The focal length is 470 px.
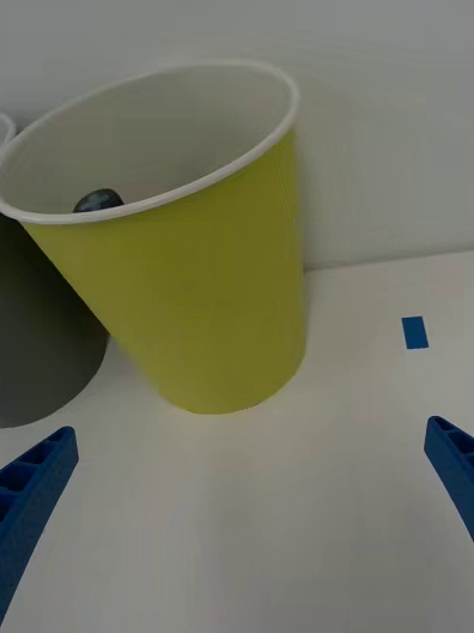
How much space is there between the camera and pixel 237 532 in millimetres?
342

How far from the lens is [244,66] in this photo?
0.343 meters

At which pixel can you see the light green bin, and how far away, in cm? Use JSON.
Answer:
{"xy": [194, 273], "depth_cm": 28.1}

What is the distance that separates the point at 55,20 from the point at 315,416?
1.211ft

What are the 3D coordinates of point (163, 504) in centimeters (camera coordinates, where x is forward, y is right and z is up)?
(37.0, -5.7, -14.5)

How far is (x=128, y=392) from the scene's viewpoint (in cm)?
45.6

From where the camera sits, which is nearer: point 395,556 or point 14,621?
point 395,556

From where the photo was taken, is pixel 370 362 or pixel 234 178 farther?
pixel 370 362

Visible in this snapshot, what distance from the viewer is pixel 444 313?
0.436 meters

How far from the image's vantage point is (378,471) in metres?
0.349

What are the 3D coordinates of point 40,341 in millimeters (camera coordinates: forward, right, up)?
(408, -169, -21)

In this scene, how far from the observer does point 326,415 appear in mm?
392

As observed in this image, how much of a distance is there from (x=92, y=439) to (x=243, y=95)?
1.044 feet

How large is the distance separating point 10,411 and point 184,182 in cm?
26.5

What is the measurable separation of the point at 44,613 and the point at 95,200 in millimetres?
308

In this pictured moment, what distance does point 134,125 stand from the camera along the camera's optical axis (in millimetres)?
387

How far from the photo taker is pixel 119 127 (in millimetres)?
383

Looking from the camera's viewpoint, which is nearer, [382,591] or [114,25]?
[382,591]
